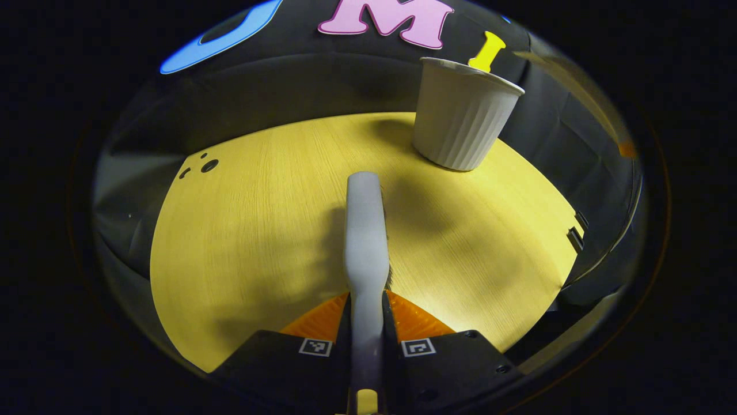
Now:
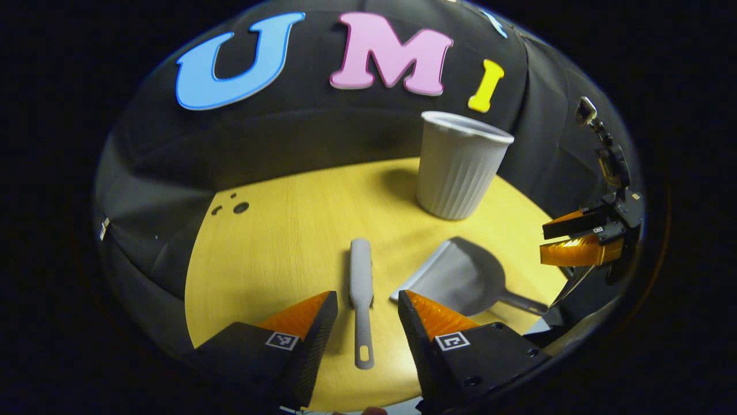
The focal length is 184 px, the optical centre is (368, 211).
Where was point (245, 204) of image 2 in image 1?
[214, 162]
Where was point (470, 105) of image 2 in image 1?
[470, 64]
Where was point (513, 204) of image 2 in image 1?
[516, 166]
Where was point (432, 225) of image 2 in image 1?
[434, 175]
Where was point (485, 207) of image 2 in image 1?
[489, 164]
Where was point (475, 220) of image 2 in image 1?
[481, 174]
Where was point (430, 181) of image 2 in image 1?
[430, 127]
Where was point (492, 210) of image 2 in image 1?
[497, 167]
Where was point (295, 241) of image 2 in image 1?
[268, 197]
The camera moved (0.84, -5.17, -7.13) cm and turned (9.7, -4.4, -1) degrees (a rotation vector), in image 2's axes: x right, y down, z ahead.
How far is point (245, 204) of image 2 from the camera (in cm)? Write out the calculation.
Same point in image 1: (214, 162)
Lens distortion: too large to triangulate
Depth by eye ≈ 42.5 cm
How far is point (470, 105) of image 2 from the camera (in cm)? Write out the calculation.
Same point in image 1: (470, 64)
Lens distortion: too large to triangulate
Depth by eye ≈ 46.3 cm
